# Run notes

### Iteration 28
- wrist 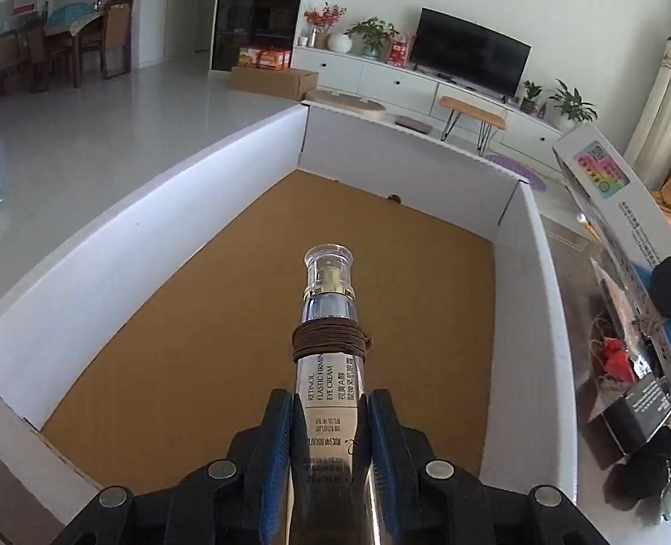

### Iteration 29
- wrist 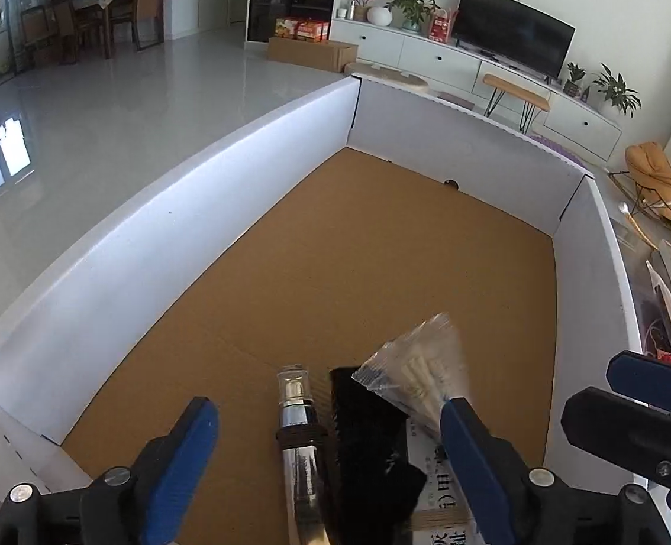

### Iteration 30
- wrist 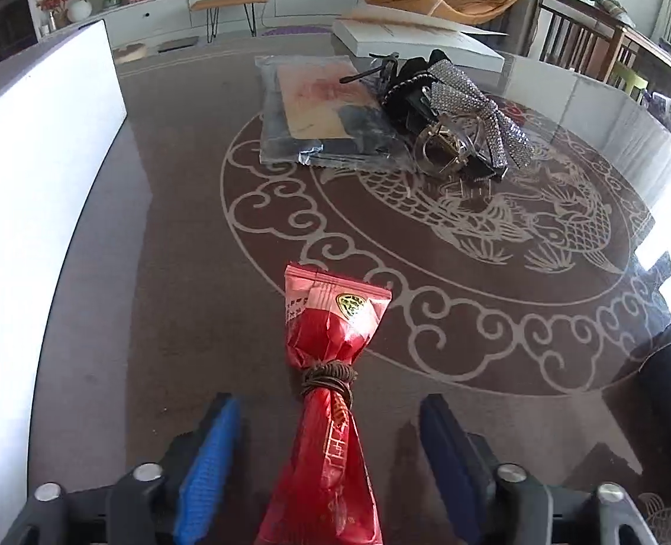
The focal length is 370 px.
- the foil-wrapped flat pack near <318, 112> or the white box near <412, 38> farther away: the white box
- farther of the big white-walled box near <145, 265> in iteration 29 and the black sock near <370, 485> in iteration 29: the big white-walled box
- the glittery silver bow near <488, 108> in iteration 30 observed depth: 0.198 m
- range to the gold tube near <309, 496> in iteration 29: 0.157 m
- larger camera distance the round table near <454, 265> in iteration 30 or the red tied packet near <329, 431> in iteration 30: the round table
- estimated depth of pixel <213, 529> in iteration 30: 0.097 m
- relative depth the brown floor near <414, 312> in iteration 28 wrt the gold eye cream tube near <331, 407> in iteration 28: 0.223 m
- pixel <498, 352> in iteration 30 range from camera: 0.149 m
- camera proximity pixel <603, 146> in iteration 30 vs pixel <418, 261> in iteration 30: pixel <418, 261> in iteration 30
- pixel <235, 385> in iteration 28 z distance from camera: 0.246 m
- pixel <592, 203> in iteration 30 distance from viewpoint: 0.233 m
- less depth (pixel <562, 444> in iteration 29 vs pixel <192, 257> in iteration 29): pixel <562, 444> in iteration 29
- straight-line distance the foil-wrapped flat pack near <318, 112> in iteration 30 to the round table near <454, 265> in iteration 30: 0.151 m
